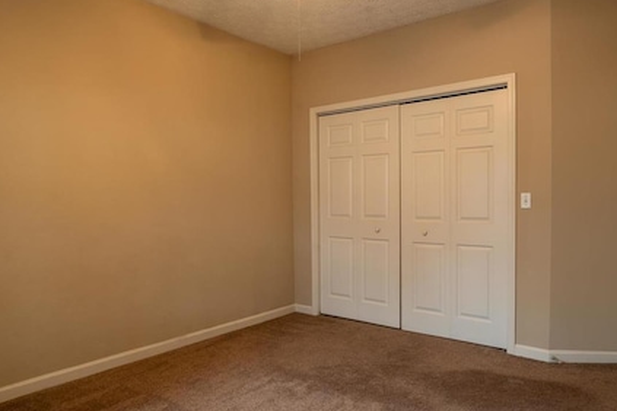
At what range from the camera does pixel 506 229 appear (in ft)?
10.4

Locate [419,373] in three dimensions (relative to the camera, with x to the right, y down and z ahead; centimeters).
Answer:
(76, 116, 281)

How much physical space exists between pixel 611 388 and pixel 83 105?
3.87 m

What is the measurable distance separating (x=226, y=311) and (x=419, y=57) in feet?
9.22

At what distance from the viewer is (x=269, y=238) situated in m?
4.19

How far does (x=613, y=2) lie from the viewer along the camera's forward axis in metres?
2.85

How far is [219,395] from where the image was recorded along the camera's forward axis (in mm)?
2540

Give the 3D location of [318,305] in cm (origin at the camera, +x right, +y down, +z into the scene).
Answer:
(11, 104, 431)

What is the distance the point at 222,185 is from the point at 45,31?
5.48 ft

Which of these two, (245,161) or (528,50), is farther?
(245,161)

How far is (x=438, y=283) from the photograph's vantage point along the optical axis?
356 cm

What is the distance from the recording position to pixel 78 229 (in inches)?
111

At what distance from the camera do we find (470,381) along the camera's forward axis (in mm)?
2674

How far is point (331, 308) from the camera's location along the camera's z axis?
423 cm

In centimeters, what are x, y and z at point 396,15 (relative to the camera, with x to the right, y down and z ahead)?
(72, -157, 341)

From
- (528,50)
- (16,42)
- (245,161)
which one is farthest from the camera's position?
(245,161)

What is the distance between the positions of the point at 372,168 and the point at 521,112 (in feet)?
4.48

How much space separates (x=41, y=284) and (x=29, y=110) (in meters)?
1.09

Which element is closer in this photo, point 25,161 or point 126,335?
point 25,161

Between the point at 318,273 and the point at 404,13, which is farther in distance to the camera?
the point at 318,273

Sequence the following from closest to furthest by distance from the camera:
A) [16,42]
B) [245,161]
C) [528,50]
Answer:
[16,42]
[528,50]
[245,161]

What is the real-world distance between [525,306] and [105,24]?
3673 millimetres

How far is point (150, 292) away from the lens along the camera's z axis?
10.6ft
